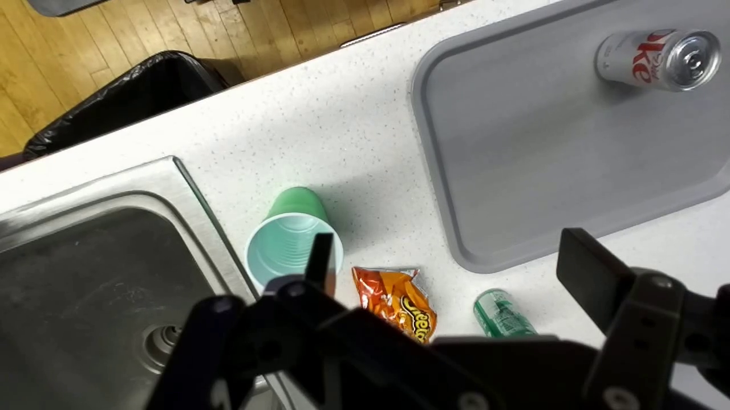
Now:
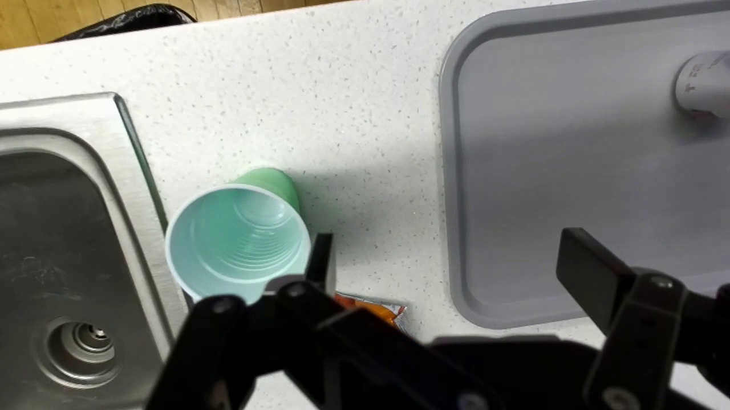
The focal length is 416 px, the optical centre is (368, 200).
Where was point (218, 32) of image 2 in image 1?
[239, 96]
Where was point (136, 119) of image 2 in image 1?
[191, 171]
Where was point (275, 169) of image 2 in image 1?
[300, 187]
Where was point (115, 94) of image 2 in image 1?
[173, 156]
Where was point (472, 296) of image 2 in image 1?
[468, 252]
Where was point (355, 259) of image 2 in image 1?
[373, 241]
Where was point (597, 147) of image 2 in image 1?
[544, 121]
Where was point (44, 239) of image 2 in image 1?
[129, 268]
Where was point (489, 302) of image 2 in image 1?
[482, 253]
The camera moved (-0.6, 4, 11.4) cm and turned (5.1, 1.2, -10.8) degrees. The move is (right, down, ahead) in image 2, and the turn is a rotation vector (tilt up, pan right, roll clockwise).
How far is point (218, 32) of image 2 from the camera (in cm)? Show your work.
Match in image 1: (239, 96)
Lens distortion: small
Corrected for the turn = (239, 96) rotated by (-5.1, -1.2, 10.8) degrees = (250, 111)
Shift in y = 111 - 32 = 79 px
Pixels from centre = 111 - 200 = -89 px
Depth = (focal length * move down - pixels from centre * move ahead) / shift = (416 * 4 - (-89) * 11.4) / 79 = (1664 - (-1014.6)) / 79 = 2678.6 / 79 = 33.9 cm
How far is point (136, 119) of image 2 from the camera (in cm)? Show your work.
Match in image 1: (191, 171)
Lens distortion: small
Corrected for the turn = (191, 171) rotated by (-5.1, -1.2, 10.8) degrees = (187, 174)
Shift in y = 174 - 119 = 55 px
Pixels from centre = 174 - 200 = -26 px
Depth = (focal length * move down - pixels from centre * move ahead) / shift = (416 * 4 - (-26) * 11.4) / 55 = (1664 - (-296.4)) / 55 = 1960.4 / 55 = 35.6 cm
